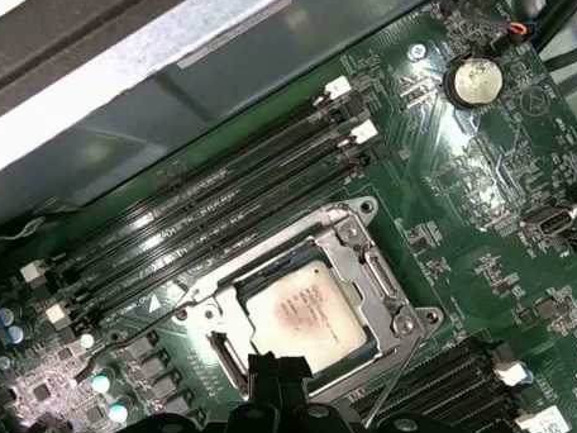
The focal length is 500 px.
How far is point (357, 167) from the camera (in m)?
0.215
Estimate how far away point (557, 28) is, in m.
0.221
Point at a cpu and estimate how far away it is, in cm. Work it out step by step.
Position in the image: (306, 315)
Edge pixels: (277, 279), (329, 366)
Size in pixels = sqrt((329 - 277)^2 + (366 - 279)^2) = 101 px
True size ≈ 4.3 cm
Distance = focal length * true size / size in pixels = 500 * 4.3 / 101 = 21.3 cm
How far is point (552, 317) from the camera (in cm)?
21.4
